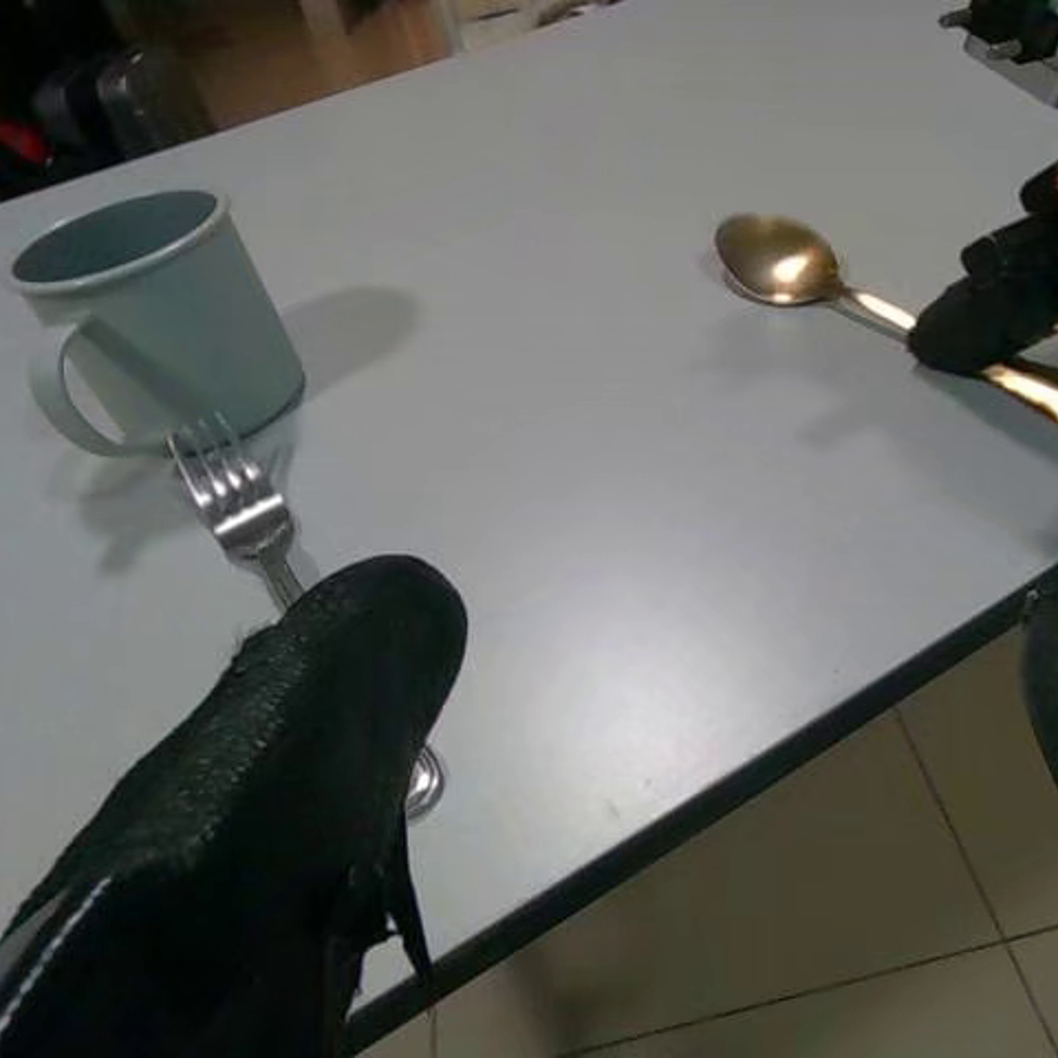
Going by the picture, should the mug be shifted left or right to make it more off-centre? left
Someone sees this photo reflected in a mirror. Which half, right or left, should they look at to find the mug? right
